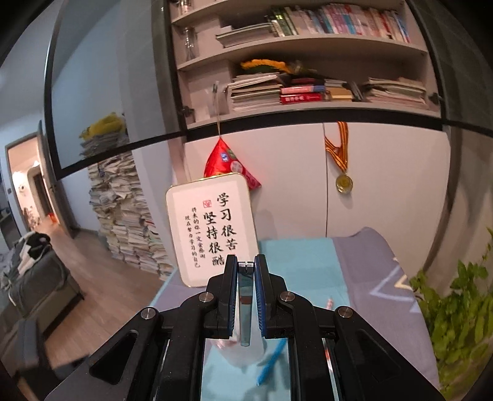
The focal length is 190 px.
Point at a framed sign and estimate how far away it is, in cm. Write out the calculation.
Pixel: (209, 212)
Edge pixels: (172, 237), (253, 223)
Apparent span = √((253 − 172)² + (237 − 223)²) = 82 px
Physical span ≈ 18.7 cm
Distance = focal length × physical span / apparent span = 190 × 18.7 / 82 = 43.3 cm
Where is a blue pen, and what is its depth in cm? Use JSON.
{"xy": [267, 368], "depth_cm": 21.9}
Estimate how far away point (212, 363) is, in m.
0.24
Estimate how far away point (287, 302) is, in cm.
7.6
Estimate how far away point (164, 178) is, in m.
0.71
